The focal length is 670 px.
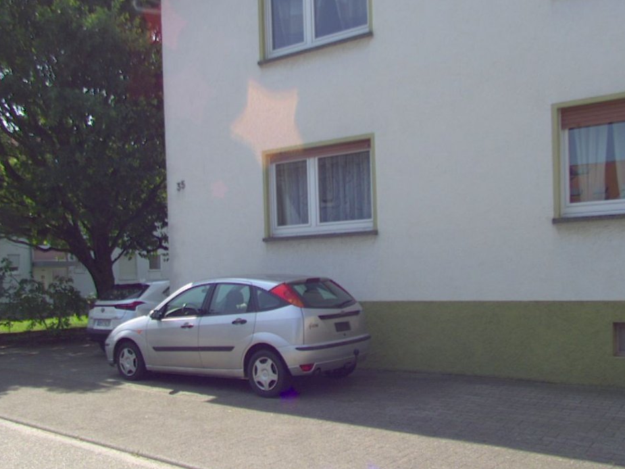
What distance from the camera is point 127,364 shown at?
9470mm

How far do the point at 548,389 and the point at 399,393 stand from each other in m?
1.76

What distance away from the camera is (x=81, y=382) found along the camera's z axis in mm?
9694

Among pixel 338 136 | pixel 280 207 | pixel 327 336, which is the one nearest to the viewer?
pixel 327 336

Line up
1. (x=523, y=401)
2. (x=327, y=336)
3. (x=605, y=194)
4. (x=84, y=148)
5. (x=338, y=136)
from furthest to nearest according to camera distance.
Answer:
(x=84, y=148)
(x=338, y=136)
(x=605, y=194)
(x=327, y=336)
(x=523, y=401)

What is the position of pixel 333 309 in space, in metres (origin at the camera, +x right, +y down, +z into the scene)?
(0.24, 0.89, 8.27)

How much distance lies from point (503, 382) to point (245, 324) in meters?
3.33

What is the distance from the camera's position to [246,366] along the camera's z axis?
8212mm

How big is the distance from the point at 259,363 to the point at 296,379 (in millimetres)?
490

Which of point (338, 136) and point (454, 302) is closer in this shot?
point (454, 302)

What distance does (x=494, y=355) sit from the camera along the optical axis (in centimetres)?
883

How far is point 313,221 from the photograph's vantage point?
1044 cm

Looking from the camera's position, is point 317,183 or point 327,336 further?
point 317,183

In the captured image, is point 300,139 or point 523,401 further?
point 300,139

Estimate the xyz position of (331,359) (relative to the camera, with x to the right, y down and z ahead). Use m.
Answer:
(0.22, 1.44, 7.98)

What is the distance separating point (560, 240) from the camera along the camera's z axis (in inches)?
333

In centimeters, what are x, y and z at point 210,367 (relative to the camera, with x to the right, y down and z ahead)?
(-132, 167, 855)

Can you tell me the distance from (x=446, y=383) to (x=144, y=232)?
18.0m

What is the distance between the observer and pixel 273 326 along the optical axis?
26.1 ft

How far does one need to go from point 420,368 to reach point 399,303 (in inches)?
36.4

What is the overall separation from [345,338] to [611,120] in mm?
3966

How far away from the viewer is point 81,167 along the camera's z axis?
17.2 metres

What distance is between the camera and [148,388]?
9074 mm
